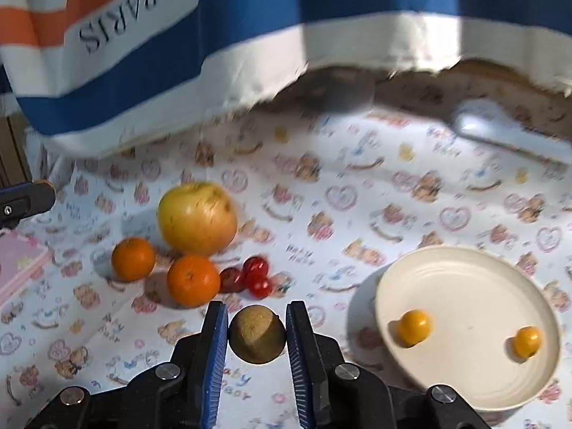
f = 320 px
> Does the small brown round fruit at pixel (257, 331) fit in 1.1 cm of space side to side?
nope
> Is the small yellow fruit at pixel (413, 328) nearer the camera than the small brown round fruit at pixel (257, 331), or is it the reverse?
the small brown round fruit
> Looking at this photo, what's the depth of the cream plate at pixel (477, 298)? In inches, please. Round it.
10 in
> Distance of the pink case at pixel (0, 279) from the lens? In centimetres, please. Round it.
33 cm
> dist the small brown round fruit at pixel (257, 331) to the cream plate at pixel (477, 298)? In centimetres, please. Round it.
26 cm
